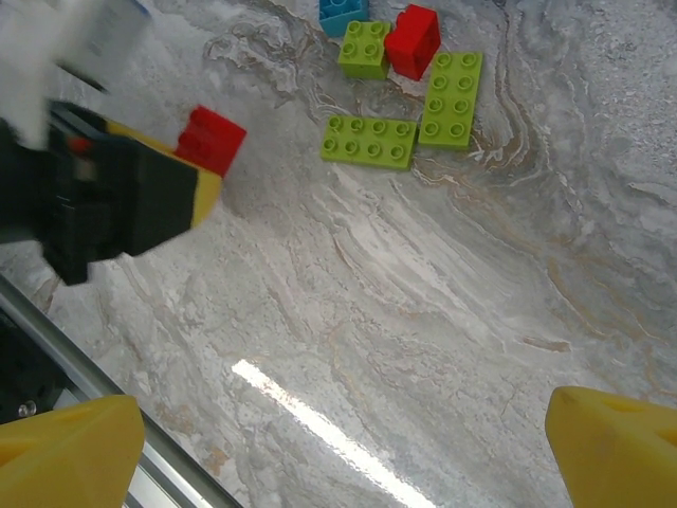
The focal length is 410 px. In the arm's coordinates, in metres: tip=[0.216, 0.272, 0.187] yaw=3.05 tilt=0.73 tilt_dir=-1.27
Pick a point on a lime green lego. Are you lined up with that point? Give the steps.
Lime green lego: pixel (455, 82)
Going straight down, the gripper lands at: (435, 370)
Gap right in the image ≈ 0.028 m
Gap up in the image ≈ 0.180 m
Image right, in the arm's axes = (cos(yaw), sin(yaw)) = (cos(3.05), sin(3.05)) = (-0.996, 0.091)
Image up, in the arm's axes = (-sin(yaw), cos(yaw)) = (-0.091, -0.996)
Move = gap right × image right + gap up × image up = 0.028 × (-0.996, 0.091) + 0.180 × (-0.091, -0.996) = (-0.044, -0.177) m
Goal = tip + move = (0.216, 0.272) + (-0.044, -0.177) = (0.172, 0.095) m
Length of the move = √((-0.044)² + (-0.177)²) = 0.182 m
Lined up (within 0.02 m)? 0.182 ≥ 0.02, so no
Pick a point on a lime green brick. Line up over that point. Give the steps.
Lime green brick: pixel (363, 58)
Going straight down, the gripper lands at: (435, 370)
Gap right in the image ≈ -0.030 m
Gap up in the image ≈ 0.205 m
Image right, in the arm's axes = (cos(yaw), sin(yaw)) = (cos(3.05), sin(3.05)) = (-0.996, 0.091)
Image up, in the arm's axes = (-sin(yaw), cos(yaw)) = (-0.091, -0.996)
Move = gap right × image right + gap up × image up = -0.030 × (-0.996, 0.091) + 0.205 × (-0.091, -0.996) = (0.011, -0.207) m
Goal = tip + move = (0.216, 0.272) + (0.011, -0.207) = (0.227, 0.065) m
Length of the move = √(0.011² + (-0.207)²) = 0.207 m
Already lined up (within 0.02 m)? 0.207 ≥ 0.02, so no
